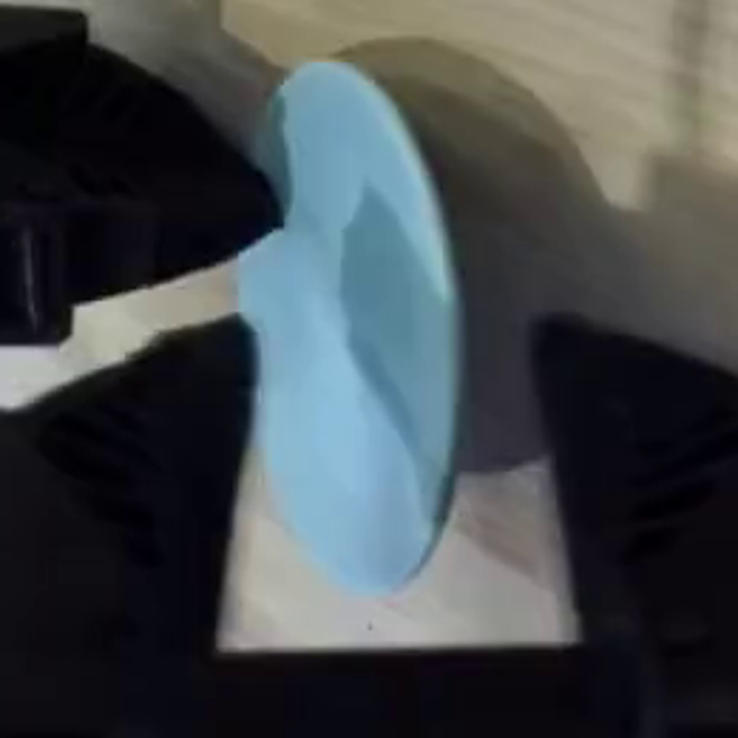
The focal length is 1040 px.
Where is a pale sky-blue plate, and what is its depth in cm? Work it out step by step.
Location: (347, 279)
Edge pixels: (349, 66), (349, 586)
Span in pixels = 586 − 66 = 520 px
True span ≈ 11.1 cm
Depth = focal length × true span ÷ span in pixels = 1040 × 11.1 ÷ 520 = 22.2 cm
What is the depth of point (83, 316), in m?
0.349
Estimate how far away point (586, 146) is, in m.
0.204
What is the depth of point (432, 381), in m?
0.188
